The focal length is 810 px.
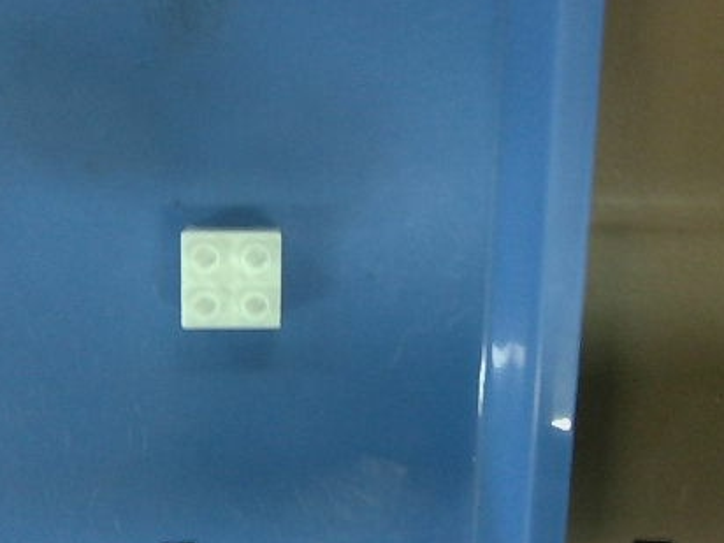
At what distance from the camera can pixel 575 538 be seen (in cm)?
31.3

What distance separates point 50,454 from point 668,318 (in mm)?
228

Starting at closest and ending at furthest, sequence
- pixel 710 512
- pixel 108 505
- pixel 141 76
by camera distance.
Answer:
pixel 141 76, pixel 108 505, pixel 710 512

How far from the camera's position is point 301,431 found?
11.59 inches

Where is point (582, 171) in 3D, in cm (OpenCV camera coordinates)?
(6.9, -3.1, 25.6)

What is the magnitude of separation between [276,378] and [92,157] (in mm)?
99

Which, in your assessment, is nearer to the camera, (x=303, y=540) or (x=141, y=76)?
(x=141, y=76)

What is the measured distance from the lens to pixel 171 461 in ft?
0.96

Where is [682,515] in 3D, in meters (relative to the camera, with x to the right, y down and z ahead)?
(0.124, 0.094, 0.316)

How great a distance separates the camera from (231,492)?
0.971 ft

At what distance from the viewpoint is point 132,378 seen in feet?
0.94

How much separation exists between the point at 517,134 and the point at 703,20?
7.9cm

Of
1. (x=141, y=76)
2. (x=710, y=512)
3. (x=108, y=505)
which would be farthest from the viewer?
(x=710, y=512)

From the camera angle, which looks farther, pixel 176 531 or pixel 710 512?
pixel 710 512

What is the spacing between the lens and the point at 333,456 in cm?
29.7

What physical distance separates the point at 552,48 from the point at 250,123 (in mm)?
101

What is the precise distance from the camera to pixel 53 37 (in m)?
0.26

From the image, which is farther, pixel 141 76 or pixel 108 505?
pixel 108 505

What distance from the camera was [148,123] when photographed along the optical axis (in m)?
0.27

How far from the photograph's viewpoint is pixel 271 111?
273 millimetres

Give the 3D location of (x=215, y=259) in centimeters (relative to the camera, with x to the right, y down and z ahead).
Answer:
(-4.7, -0.4, 25.9)

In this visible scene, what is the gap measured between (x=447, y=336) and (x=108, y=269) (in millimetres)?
121

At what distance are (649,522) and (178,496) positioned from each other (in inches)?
7.05
